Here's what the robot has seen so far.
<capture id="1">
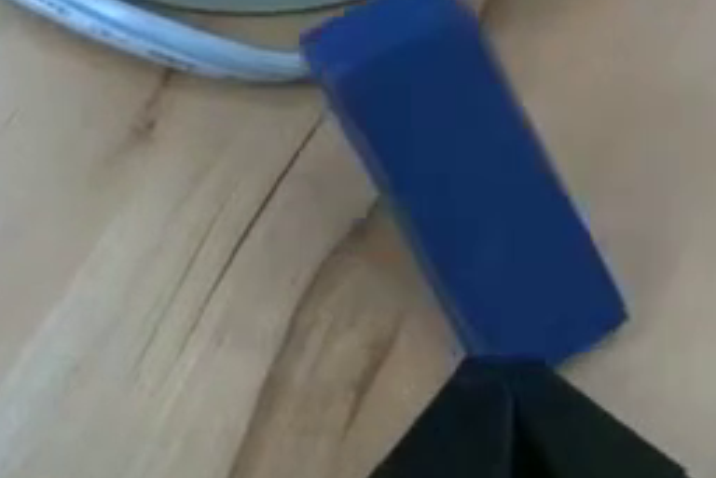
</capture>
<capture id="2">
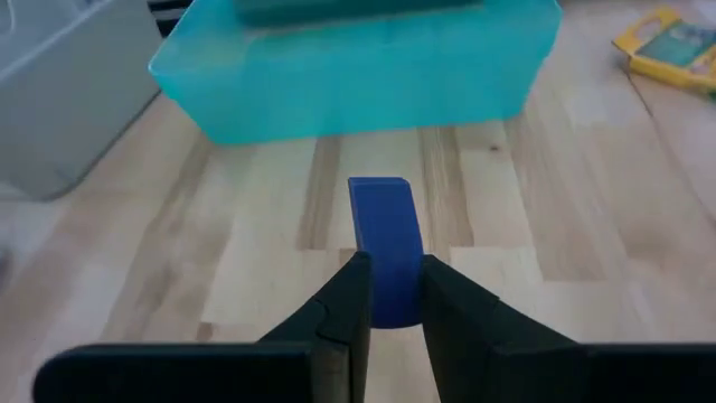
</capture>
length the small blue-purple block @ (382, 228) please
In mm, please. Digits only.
49
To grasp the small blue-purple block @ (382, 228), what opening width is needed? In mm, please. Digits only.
17
